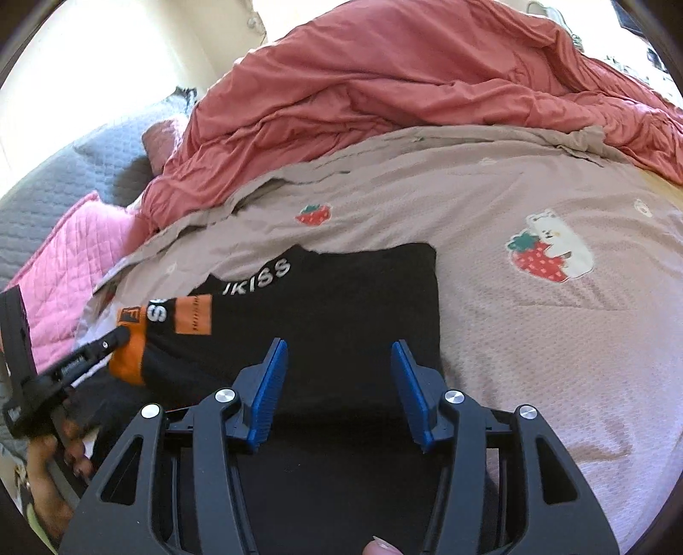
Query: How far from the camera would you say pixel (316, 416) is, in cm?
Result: Approximately 16cm.
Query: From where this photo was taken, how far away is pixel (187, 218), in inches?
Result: 19in, roughly.
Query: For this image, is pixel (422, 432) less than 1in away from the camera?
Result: No
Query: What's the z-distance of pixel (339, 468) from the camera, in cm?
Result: The camera is 14cm from pixel (339, 468).
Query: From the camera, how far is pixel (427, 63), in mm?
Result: Close to 367mm.
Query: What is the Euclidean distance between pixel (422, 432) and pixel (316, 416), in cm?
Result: roughly 11cm
